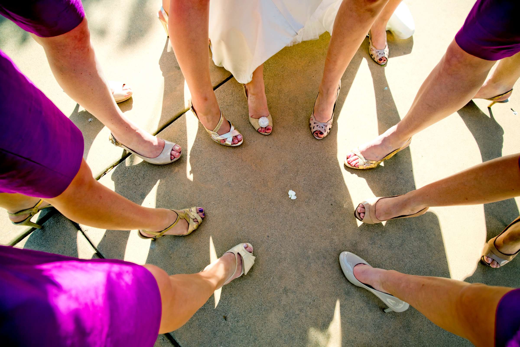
Operator: How far off is the point at x=311, y=42 from whoever took this picture? Reply in plain English.
Robot: It's about 1179 mm away.
Operator: How far off is the gold strappy sandal at x=372, y=211 from whoever took this picture? Reply in plain English.
Robot: It's about 919 mm away.
Operator: How far off is the point at x=471, y=180 from whoever took this picture? Reply in plain English.
Robot: It's about 688 mm away.
